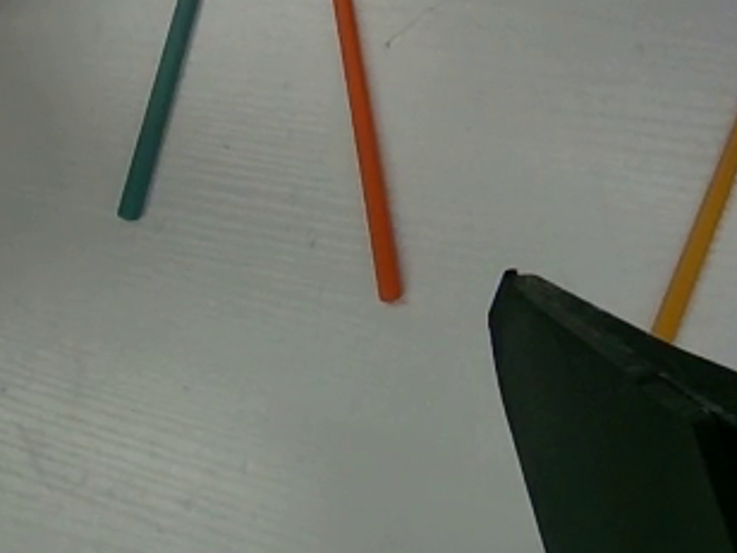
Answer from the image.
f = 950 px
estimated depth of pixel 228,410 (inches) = 12.7
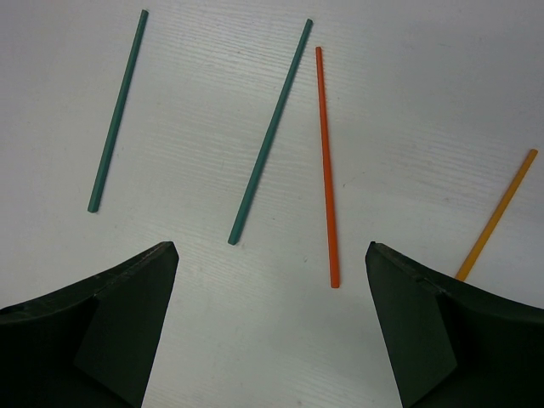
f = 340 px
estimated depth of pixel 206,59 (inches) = 10.8
